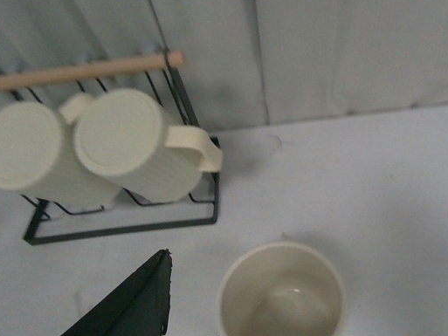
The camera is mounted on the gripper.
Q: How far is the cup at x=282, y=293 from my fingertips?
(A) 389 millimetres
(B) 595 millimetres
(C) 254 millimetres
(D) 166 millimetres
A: (C)
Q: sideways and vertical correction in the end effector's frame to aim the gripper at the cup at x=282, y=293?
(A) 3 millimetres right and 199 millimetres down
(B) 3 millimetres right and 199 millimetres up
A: (A)
